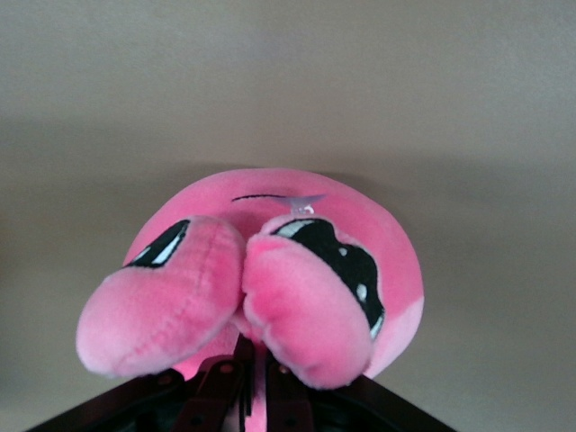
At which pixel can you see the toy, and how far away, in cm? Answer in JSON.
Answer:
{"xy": [270, 280], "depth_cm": 11.1}

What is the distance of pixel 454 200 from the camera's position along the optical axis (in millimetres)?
260

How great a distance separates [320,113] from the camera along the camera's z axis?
0.793 feet

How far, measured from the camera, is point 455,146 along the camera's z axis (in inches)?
9.72

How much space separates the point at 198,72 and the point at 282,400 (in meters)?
0.21

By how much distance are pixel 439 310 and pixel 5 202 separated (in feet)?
1.19

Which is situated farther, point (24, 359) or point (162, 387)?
point (24, 359)

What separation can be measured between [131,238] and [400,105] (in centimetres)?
22.7

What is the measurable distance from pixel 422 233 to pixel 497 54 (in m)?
0.13

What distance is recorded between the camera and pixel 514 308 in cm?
29.1

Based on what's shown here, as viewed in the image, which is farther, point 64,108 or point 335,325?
point 64,108

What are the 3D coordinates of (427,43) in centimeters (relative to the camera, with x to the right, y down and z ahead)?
(9.0, -11.3, 22.5)

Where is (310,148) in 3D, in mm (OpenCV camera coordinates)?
(14, -50, 250)

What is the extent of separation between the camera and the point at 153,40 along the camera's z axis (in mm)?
229

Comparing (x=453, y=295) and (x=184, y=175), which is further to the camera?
(x=453, y=295)

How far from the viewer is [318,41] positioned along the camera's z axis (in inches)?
8.91

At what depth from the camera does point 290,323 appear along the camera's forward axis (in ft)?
0.34

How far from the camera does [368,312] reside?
0.11m
